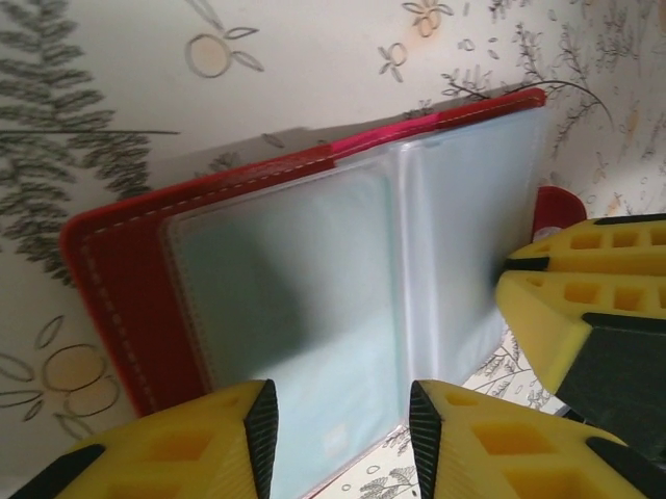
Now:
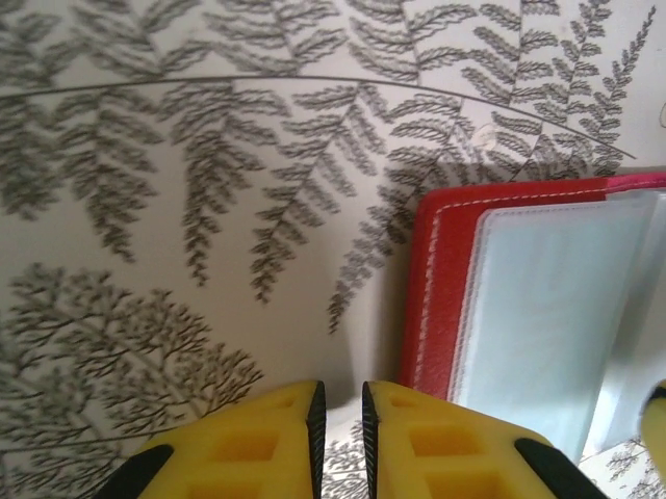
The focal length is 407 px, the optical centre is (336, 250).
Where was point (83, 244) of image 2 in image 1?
out of view
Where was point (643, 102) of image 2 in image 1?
[133, 53]
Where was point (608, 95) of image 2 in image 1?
[31, 59]
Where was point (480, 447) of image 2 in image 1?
on the gripper
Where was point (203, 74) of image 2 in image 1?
out of view
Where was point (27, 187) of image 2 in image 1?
out of view
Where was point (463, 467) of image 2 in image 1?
on the gripper
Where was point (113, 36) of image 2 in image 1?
out of view
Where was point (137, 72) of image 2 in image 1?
out of view
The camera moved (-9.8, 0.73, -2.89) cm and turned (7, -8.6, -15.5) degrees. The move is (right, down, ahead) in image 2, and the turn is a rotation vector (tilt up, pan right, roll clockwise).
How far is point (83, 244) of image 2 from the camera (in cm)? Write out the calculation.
In image 1: out of view, so can't triangulate
Depth ≈ 6.4 cm
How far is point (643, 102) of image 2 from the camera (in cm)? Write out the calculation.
In image 1: (133, 53)
Lens distortion: small
With the camera's turn undone = (133, 53) rotated by (-7, 8.6, 15.5) degrees = (259, 85)
Shift in x = 259 - 643 = -384 px
Pixels from centre = 259 - 336 = -77 px
Depth = (focal length × move right - pixels from centre × move ahead) / shift = (407 × (-9.8) - (-77) × (-2.89)) / (-384) = (-3988.6 - 222.53) / (-384) = -4211.13 / (-384) = 11.0 cm
